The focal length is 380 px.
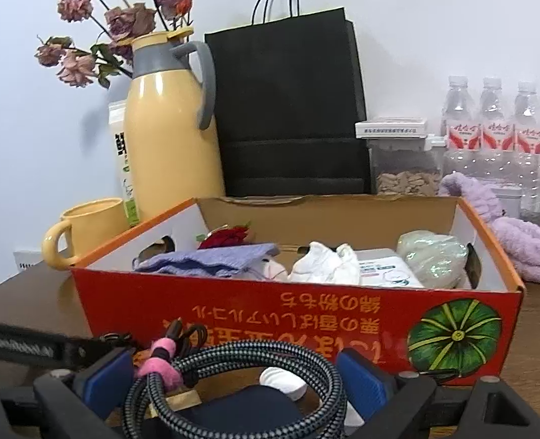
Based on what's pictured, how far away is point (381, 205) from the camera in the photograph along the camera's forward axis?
41.4cm

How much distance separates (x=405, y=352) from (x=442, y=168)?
385 mm

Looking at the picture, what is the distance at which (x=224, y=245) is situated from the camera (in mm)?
427

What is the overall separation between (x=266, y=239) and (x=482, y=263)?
0.889ft

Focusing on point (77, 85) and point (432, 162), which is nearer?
point (432, 162)

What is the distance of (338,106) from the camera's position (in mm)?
545

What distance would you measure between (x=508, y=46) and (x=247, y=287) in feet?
2.054

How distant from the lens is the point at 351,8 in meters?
0.593

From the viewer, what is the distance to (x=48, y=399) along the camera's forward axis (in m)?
0.066

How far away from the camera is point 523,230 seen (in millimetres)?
354

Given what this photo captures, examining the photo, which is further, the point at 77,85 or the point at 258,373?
the point at 77,85

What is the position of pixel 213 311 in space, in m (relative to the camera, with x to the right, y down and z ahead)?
(-0.037, 0.061, 0.241)

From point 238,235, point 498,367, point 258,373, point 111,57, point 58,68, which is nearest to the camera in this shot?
point 498,367

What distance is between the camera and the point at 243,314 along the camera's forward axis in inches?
9.26

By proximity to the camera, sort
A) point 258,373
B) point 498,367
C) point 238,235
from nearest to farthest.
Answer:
point 498,367 < point 258,373 < point 238,235

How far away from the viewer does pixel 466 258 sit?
0.974 feet

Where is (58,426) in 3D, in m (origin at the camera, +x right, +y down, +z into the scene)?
(-0.043, 0.041, 0.059)

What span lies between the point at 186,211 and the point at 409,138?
31.2cm

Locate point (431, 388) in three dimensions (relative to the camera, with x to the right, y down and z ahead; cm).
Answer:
(4.1, 4.0, 8.0)

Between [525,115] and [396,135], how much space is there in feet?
0.871

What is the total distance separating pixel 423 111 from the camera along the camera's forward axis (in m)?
0.607

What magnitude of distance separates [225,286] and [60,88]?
0.945 m
